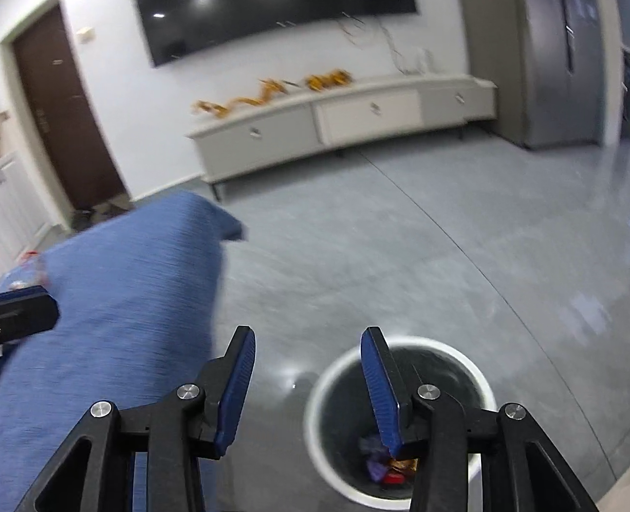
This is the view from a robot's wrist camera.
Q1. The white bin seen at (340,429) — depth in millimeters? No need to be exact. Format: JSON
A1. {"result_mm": 412}

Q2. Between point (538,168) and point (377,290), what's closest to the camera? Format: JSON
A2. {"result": "point (377,290)"}

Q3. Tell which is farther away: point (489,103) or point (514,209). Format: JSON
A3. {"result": "point (489,103)"}

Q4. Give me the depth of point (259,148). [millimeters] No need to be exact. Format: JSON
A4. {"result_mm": 1441}

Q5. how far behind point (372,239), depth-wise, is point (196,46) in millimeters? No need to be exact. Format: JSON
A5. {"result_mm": 187}

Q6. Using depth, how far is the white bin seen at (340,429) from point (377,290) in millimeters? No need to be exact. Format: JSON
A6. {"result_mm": 488}

